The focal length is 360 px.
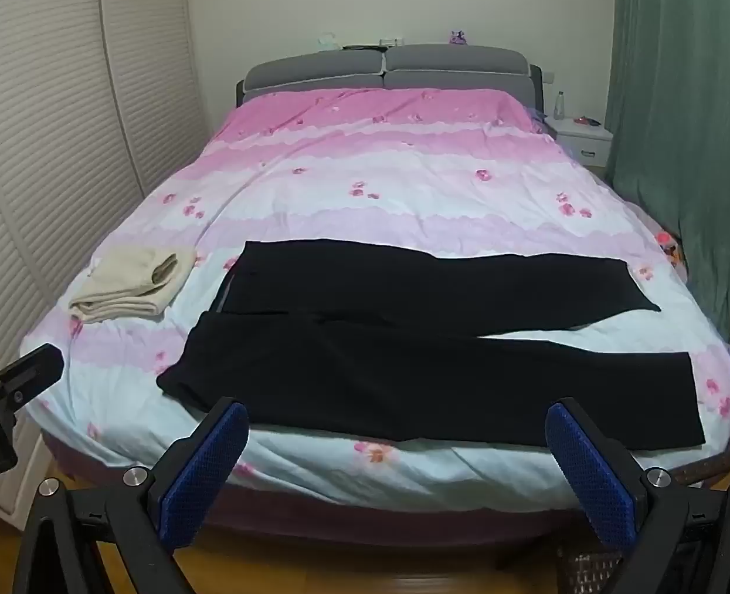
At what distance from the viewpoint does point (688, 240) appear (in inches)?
47.28

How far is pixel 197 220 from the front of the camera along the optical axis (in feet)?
3.21

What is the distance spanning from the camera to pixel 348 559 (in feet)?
2.51

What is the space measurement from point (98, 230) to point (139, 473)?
191.0 centimetres

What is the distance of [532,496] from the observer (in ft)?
1.37

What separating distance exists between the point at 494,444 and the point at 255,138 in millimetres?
1510

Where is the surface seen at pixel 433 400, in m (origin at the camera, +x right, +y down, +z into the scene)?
(0.093, 0.144, 0.487)

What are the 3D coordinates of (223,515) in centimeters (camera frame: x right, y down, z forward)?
(-29.0, 43.3, 59.0)

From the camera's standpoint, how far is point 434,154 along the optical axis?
112.2 centimetres

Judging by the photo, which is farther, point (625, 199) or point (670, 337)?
point (625, 199)

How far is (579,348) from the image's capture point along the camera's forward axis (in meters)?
0.54

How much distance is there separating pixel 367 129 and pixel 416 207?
0.68m

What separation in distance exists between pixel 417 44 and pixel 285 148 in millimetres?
1264

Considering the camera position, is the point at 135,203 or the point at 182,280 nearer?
the point at 182,280

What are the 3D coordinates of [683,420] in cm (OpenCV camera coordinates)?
(50.4, 20.4, 38.7)

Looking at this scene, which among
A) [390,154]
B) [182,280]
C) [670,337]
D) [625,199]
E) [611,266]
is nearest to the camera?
[670,337]

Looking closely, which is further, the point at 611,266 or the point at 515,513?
the point at 611,266

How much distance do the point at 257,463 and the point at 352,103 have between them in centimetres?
157.7

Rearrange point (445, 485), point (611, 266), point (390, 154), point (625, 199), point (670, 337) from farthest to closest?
point (625, 199) > point (390, 154) > point (611, 266) > point (670, 337) > point (445, 485)

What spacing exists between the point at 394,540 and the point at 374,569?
31.3 centimetres

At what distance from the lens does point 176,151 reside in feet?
6.64

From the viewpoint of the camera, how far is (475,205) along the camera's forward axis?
0.87 m

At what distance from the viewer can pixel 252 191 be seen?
103.5 cm
